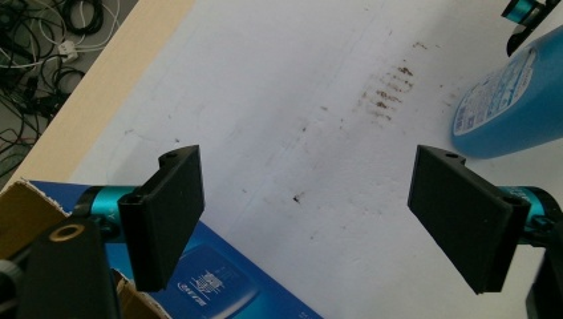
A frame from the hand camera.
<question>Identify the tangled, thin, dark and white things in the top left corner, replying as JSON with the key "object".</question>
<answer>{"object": "cables"}</answer>
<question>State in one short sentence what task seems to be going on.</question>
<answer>A gripper with its jaws open and empty is held over a white tabletop, perhaps about to pick something up, though the exact task isn't clear.</answer>
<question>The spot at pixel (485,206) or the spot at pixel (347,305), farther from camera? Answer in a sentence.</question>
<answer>Comparing the spot at pixel (347,305) and the spot at pixel (485,206), the more distant object is the spot at pixel (347,305).</answer>
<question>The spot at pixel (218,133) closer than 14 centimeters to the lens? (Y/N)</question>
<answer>N</answer>
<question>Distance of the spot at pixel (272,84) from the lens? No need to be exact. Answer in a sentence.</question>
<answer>From the viewpoint of this photo, the spot at pixel (272,84) is 33 centimeters away.</answer>
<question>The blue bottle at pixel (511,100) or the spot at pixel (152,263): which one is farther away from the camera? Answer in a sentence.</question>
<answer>Of the blue bottle at pixel (511,100) and the spot at pixel (152,263), the more distant from the viewpoint is the blue bottle at pixel (511,100).</answer>
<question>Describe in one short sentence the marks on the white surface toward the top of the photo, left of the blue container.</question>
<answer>There is a patch of small brown smudges and short streaks on the white surface.</answer>
